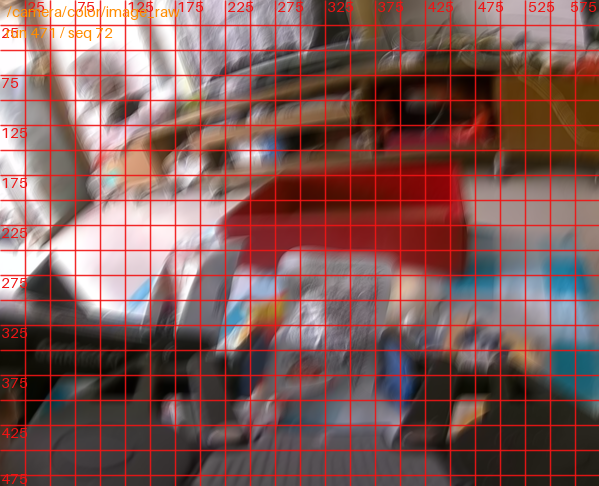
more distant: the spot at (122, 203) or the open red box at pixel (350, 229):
The spot at (122, 203)
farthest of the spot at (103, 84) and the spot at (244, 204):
The spot at (103, 84)
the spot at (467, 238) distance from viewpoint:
27.5 cm
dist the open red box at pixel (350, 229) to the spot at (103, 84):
200.3 cm
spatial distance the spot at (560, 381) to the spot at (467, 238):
15.6 cm
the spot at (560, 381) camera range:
17.4 cm
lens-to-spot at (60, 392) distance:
32.2 cm
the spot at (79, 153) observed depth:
228.9 cm
